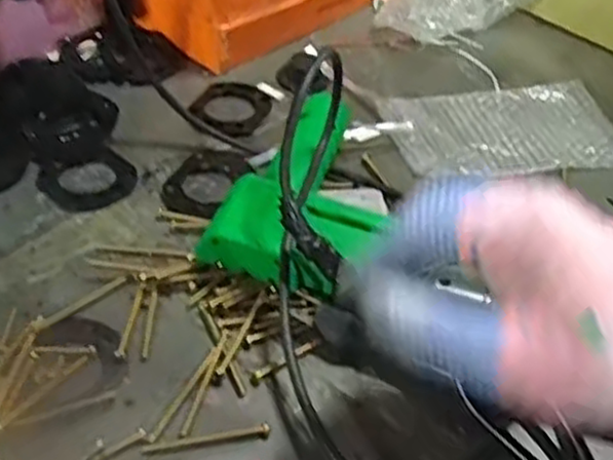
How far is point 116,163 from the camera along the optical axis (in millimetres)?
479

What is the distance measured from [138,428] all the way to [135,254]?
111 mm

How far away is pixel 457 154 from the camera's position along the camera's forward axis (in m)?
0.501

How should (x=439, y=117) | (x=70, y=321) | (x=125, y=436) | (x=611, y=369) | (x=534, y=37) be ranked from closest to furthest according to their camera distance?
1. (x=611, y=369)
2. (x=125, y=436)
3. (x=70, y=321)
4. (x=439, y=117)
5. (x=534, y=37)

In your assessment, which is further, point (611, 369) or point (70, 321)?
point (70, 321)

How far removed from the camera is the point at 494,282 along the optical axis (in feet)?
0.824

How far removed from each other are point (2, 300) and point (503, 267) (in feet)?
0.884

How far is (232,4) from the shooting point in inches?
20.96

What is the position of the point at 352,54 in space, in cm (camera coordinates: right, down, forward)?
(3.6, -13.5, 58.8)

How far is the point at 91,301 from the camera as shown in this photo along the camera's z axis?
1.294 feet

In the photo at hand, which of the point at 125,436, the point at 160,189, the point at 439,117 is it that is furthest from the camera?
the point at 439,117

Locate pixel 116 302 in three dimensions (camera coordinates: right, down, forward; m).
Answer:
(-0.098, 0.038, 0.398)

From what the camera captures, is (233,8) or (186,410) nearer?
(186,410)

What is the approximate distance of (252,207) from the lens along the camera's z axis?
1.341 ft

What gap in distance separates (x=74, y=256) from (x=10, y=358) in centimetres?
7.5

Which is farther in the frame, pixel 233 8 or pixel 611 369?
pixel 233 8

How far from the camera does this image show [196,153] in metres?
0.485

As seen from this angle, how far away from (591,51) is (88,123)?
398mm

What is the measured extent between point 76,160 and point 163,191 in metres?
0.066

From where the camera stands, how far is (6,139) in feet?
1.614

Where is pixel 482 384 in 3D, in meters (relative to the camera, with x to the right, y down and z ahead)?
(0.058, 0.051, 0.249)

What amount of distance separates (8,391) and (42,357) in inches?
0.88

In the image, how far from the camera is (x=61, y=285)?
0.408 m
